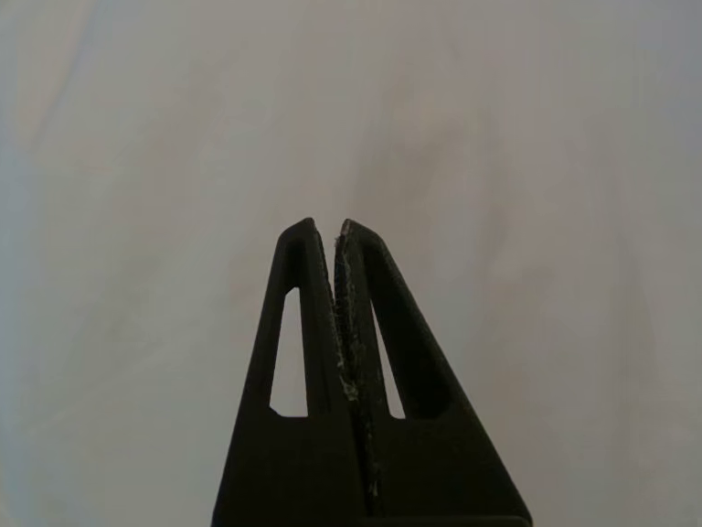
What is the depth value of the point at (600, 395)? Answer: The camera is 25.9 centimetres from the point at (600, 395).
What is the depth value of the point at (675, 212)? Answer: The camera is 25.8 centimetres from the point at (675, 212).
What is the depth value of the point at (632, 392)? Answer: The camera is 25.9 centimetres from the point at (632, 392).
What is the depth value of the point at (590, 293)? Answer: The camera is 26.4 centimetres from the point at (590, 293).
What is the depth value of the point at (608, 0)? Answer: The camera is 26.0 centimetres from the point at (608, 0).
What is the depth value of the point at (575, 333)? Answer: The camera is 26.1 centimetres from the point at (575, 333).
